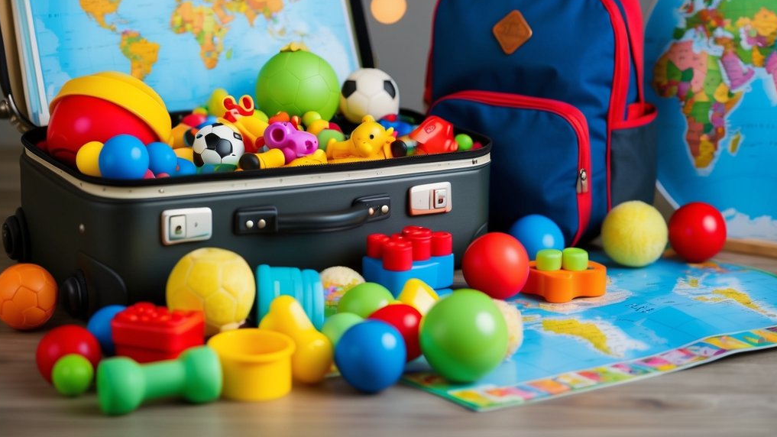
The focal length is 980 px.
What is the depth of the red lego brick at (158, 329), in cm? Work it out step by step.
Opposite edges: (111, 332), (205, 332)
Actual size ≈ 9.3 cm
Size in pixels = 205 − 111 = 94 px
Distance from the camera = focal length × actual size / size in pixels = 980 × 9.3 / 94 = 97.0 cm
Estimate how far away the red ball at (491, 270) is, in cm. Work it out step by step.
Opposite edges: (461, 265), (529, 266)
Actual size ≈ 8.5 cm
Size in pixels = √((529 − 461)² + (266 − 265)²) = 68 px
Distance from the camera = focal length × actual size / size in pixels = 980 × 8.5 / 68 = 122.5 cm
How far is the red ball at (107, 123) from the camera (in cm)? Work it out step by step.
Opposite edges: (46, 149), (142, 121)
Actual size ≈ 12.7 cm
Size in pixels = √((142 − 46)² + (149 − 121)²) = 100 px
Distance from the camera = focal length × actual size / size in pixels = 980 × 12.7 / 100 = 124.5 cm
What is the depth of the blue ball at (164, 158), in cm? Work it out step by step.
Opposite edges: (158, 141), (158, 175)
Actual size ≈ 4.1 cm
Size in pixels = 175 − 141 = 34 px
Distance from the camera = focal length × actual size / size in pixels = 980 × 4.1 / 34 = 118.2 cm
